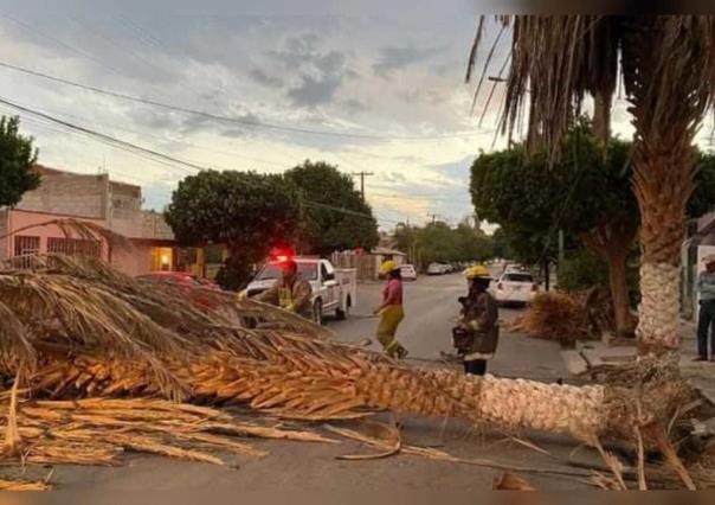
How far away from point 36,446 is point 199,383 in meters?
1.46

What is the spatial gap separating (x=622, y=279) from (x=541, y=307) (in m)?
1.93

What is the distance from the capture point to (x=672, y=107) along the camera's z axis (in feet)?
26.4

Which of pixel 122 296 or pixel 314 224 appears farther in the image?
pixel 314 224

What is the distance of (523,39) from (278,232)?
22797 millimetres

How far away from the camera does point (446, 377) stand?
20.3ft

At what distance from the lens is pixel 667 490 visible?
4.84m

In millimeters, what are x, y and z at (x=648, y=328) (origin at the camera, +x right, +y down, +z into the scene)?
(3333, 876, 8719)

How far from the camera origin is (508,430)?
6.05 metres

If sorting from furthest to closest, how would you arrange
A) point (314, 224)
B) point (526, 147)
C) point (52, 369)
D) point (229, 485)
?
point (314, 224)
point (526, 147)
point (52, 369)
point (229, 485)

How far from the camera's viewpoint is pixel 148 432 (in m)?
5.73

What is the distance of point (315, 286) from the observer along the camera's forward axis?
18.5 metres

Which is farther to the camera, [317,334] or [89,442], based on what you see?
[317,334]

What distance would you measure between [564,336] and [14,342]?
42.8ft

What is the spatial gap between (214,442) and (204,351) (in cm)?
117

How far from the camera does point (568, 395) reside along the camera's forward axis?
5883mm

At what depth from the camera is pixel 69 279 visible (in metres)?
6.36

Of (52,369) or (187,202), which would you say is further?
(187,202)

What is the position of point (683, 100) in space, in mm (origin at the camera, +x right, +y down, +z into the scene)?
(3387, -1580, 7895)

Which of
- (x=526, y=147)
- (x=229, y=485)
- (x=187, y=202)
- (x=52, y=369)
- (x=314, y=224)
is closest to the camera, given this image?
(x=229, y=485)

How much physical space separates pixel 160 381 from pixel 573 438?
3373mm

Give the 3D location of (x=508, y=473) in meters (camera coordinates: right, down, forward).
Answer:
(1.02, 1.49, 5.14)

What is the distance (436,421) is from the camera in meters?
6.73
